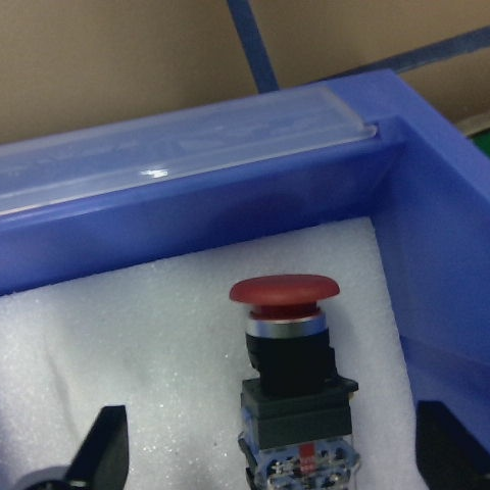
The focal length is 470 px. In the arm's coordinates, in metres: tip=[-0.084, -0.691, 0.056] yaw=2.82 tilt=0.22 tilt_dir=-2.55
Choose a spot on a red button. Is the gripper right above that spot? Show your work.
Red button: at (288, 352)
Spot straight below the gripper: (268, 416)
Offset right in the picture ≈ 0.007 m
Offset up in the picture ≈ 0.021 m
Picture right, in the arm's axes = (cos(yaw), sin(yaw)) = (cos(2.82), sin(2.82)) = (-0.949, 0.316)
Picture up, in the arm's axes = (-sin(yaw), cos(yaw)) = (-0.316, -0.949)
Move = offset right × picture right + offset up × picture up = 0.007 × (-0.949, 0.316) + 0.021 × (-0.316, -0.949) = (-0.013, -0.018) m
Goal = tip + move = (-0.084, -0.691) + (-0.013, -0.018) = (-0.097, -0.709) m
Length of the move = √((-0.013)² + (-0.018)²) = 0.022 m
Lined up (within 0.02 m)? 0.022 ≥ 0.02, so no
